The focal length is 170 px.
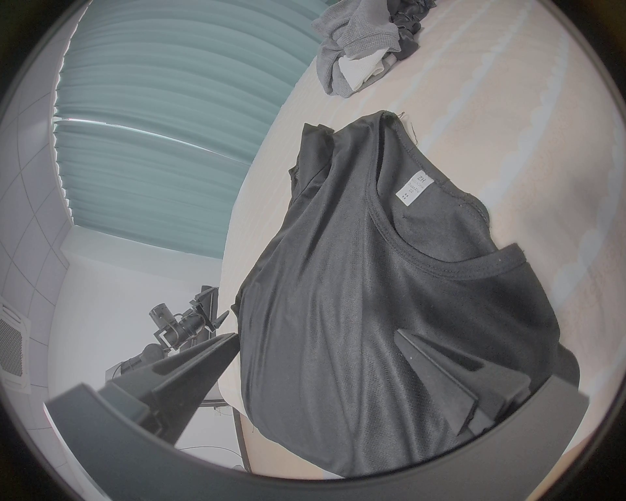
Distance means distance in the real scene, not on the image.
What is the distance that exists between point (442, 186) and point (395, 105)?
0.140m

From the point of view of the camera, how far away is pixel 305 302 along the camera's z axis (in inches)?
8.76

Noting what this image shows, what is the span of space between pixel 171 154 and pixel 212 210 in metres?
0.760

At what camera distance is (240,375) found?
41.5 cm

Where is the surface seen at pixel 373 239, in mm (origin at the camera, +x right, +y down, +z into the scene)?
(58, -10, 153)

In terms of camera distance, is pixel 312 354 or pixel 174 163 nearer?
pixel 312 354

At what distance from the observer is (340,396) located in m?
0.140

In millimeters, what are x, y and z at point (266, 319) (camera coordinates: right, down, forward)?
(-88, 134, 309)

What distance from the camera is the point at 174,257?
200.2 cm

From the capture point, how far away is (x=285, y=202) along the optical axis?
0.363 meters

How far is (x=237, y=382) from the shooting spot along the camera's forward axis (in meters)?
0.422

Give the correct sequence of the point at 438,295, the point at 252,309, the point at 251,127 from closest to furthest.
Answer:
the point at 438,295 < the point at 252,309 < the point at 251,127

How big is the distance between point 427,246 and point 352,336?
105 mm

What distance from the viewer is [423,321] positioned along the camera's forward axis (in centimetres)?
10.3

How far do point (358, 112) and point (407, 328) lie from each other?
296mm

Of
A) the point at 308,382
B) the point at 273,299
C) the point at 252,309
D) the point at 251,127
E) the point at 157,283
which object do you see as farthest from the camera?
the point at 157,283

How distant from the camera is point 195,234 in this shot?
6.366ft

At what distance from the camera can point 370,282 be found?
0.148 m

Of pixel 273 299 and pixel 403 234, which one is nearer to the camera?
pixel 403 234

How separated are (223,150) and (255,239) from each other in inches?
50.65

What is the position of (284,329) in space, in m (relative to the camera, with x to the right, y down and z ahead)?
(-0.044, 0.126, 0.252)

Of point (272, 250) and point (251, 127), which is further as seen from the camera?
point (251, 127)

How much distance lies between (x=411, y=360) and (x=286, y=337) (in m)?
0.212
